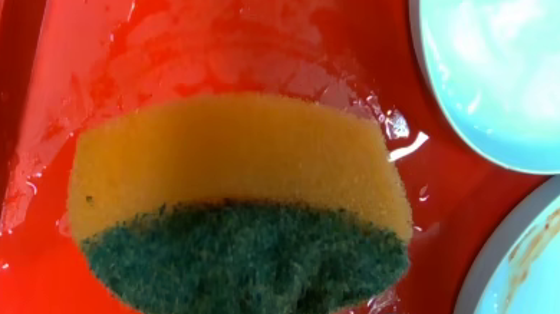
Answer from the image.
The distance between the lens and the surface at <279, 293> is 7.4 centimeters.
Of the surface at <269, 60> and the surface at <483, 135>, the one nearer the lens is the surface at <269, 60>.
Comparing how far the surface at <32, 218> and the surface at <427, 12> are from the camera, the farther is the surface at <427, 12>.
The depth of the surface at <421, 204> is 22.4 centimeters.
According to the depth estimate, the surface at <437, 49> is 19.3 centimeters from the camera.
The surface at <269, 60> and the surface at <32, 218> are 10.4 centimeters apart.
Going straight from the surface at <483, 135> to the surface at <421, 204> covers 4.1 centimeters.
